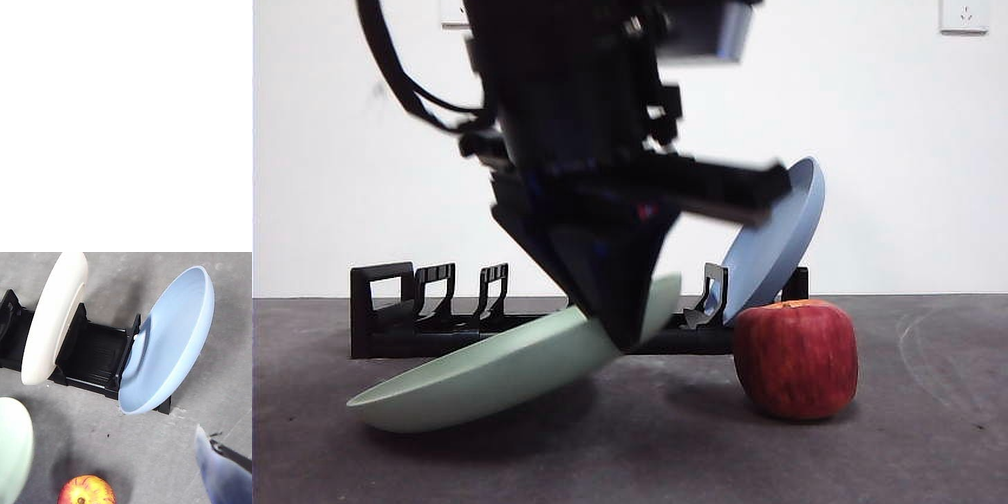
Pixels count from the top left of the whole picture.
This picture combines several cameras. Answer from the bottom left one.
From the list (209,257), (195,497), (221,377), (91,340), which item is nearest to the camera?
(195,497)

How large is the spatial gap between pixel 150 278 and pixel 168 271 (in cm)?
3.4

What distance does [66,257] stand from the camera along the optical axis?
33.6cm

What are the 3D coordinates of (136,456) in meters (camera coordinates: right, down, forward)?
(0.014, 0.111, 0.446)

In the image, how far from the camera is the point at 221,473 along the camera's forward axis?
0.108 m

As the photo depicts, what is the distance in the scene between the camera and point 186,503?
1.360 feet

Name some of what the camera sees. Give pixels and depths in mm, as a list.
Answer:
- blue plate (168, 340): 418 mm
- cream-white plate (55, 312): 323 mm

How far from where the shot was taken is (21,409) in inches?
18.38

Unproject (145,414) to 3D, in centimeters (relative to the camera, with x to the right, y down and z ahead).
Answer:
(2.9, 5.4, 46.8)

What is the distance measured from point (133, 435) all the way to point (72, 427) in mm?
92

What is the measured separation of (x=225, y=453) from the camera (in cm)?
10.8

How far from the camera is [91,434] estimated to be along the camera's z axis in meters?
0.463

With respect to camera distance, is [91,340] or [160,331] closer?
[160,331]

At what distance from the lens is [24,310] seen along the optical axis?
1.762 feet

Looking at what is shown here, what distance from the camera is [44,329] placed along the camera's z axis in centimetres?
32.6

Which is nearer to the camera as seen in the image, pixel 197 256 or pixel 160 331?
pixel 160 331

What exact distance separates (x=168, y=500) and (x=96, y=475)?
37.7 centimetres

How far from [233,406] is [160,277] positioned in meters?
0.256
